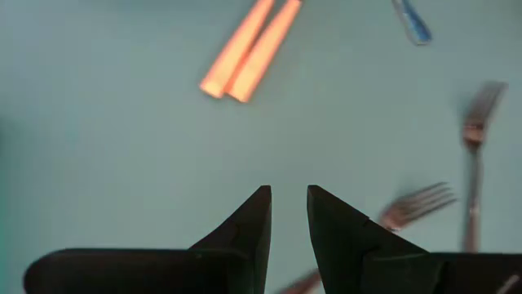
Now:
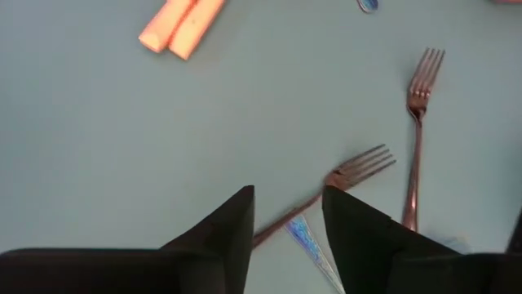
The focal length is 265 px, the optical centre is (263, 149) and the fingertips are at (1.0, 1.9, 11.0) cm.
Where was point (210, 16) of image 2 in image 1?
[266, 60]
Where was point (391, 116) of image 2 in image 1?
[447, 150]
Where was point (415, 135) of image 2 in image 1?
[472, 168]
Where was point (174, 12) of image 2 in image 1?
[231, 61]
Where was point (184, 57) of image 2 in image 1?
[243, 101]
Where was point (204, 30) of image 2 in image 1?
[261, 74]
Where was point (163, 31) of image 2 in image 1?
[221, 79]
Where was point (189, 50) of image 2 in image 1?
[248, 93]
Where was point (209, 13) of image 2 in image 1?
[264, 58]
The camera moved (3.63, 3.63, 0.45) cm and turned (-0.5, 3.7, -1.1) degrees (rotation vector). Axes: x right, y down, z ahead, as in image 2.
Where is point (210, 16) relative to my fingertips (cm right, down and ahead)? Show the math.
In image 1: (266, 60)
Lens distortion: small
With the camera's turn undone = (266, 60) rotated by (0.5, -3.7, 1.1) degrees = (251, 57)
Disparity in x = 251 - 210 = 41 px
Pixels from centre = 251 - 263 = -12 px
Depth = (focal length * move right - pixels from centre * move ahead) / disparity = (265 * 3.63 - (-12) * 0.45) / 41 = (961.95 - (-5.4)) / 41 = 967.35 / 41 = 23.6 cm
Right of the camera = (x - centre x) * depth / focal length = (210 - 263) * 23.6 / 265 = -4.7 cm
Down from the camera = (y - centre y) * depth / focal length = (16 - 149) * 23.6 / 265 = -11.8 cm
Offset = (right, down, depth) - fingertips = (-4.7, -11.8, 23.6) - (1.0, 1.9, 11.0) = (-5.7, -13.7, 12.6) cm
Would the fingertips close on that exact spot? no
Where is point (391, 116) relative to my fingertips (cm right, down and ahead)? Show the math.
In image 1: (447, 150)
Lens distortion: small
With the camera's turn undone = (447, 150) rotated by (0.5, -3.7, 1.1) degrees = (423, 151)
Disparity in y = 151 - 116 = 35 px
Pixels from centre = 151 - 149 = 2 px
Depth = (focal length * move down - pixels from centre * move ahead) / disparity = (265 * 3.63 - 2 * 0.45) / 35 = (961.95 - 0.9) / 35 = 961.05 / 35 = 27.5 cm
Right of the camera ≈ 13.5 cm
Down from the camera ≈ -3.5 cm
Offset = (right, down, depth) - fingertips = (13.5, -3.5, 27.5) - (1.0, 1.9, 11.0) = (12.5, -5.4, 16.5) cm
Would the fingertips close on that exact spot? no
